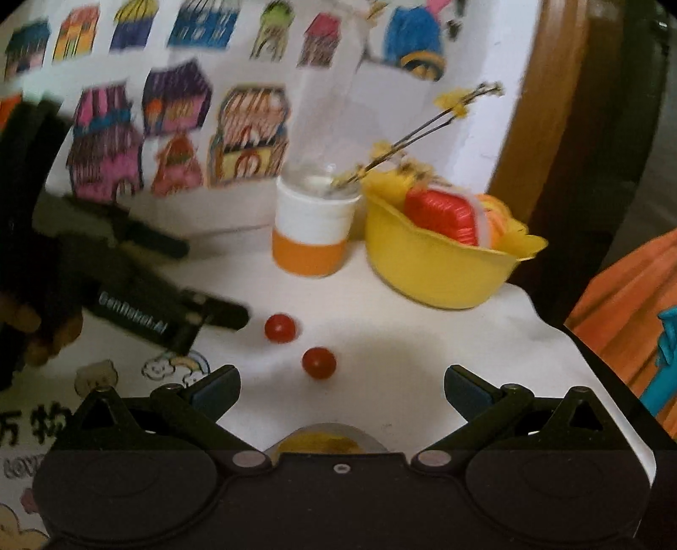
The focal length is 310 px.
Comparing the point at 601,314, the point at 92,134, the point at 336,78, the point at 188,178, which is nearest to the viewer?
the point at 92,134

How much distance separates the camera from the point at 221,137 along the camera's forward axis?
9.78 inches

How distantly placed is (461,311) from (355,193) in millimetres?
175

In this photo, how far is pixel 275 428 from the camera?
0.631 feet

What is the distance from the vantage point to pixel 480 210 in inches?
10.09

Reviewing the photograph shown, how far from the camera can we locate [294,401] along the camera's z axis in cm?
21.3

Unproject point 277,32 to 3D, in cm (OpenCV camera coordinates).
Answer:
(-5.8, -23.5, 21.1)

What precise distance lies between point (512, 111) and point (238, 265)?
0.414 meters

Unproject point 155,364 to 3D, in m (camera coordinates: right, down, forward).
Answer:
(-0.140, 0.054, 0.204)

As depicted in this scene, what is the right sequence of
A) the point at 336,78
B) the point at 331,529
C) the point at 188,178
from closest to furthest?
the point at 331,529, the point at 188,178, the point at 336,78

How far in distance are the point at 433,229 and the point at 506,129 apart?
8.77 inches

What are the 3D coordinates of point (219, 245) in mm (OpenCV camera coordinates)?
(-132, -50, 324)

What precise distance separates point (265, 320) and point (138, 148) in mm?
191

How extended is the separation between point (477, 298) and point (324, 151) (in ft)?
0.741

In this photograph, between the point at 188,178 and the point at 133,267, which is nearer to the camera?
the point at 133,267

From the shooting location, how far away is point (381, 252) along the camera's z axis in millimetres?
319

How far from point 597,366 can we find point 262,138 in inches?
27.38

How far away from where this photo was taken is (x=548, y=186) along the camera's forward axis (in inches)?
13.70

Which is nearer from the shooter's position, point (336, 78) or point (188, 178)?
point (188, 178)

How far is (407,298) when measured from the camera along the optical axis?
0.342 meters

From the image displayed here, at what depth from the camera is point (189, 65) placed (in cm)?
18.6

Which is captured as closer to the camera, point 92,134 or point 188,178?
point 92,134

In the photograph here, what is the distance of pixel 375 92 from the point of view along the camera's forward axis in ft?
1.001
